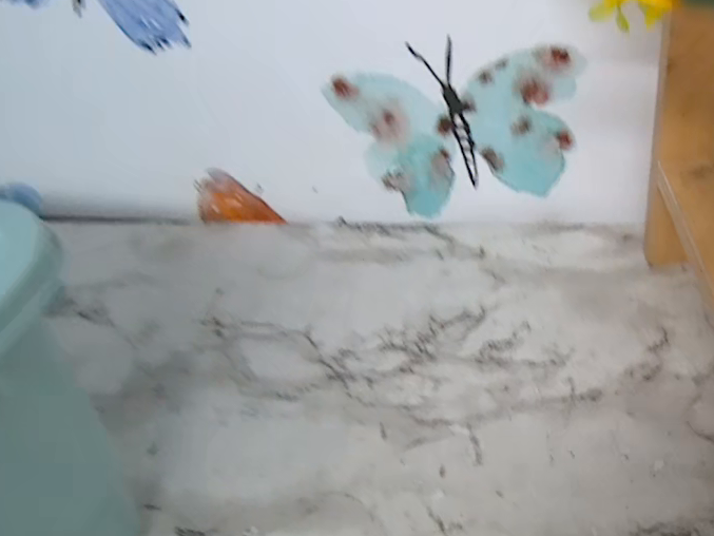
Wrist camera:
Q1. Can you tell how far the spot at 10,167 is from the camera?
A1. 53.3 cm

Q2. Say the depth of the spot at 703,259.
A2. 28.2 cm

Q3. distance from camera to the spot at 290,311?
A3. 41.9 cm

